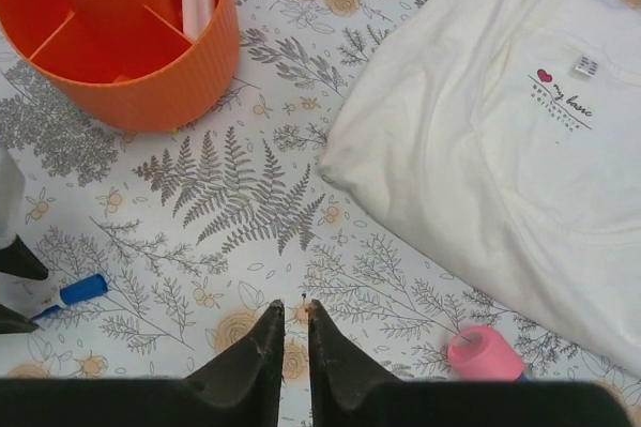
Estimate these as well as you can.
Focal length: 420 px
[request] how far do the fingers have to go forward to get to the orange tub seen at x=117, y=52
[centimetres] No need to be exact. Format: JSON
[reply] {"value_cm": 22}
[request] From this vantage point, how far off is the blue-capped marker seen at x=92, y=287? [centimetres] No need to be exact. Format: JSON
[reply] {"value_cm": 32}
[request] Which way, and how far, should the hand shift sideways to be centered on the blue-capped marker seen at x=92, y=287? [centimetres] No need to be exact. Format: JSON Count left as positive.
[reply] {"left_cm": 16}
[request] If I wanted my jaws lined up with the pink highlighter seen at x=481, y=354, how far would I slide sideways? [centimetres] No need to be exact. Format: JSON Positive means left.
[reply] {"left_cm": -13}
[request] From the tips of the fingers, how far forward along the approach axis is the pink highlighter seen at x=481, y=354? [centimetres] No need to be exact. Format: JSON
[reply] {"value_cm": 5}
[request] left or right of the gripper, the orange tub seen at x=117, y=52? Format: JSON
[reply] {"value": "left"}
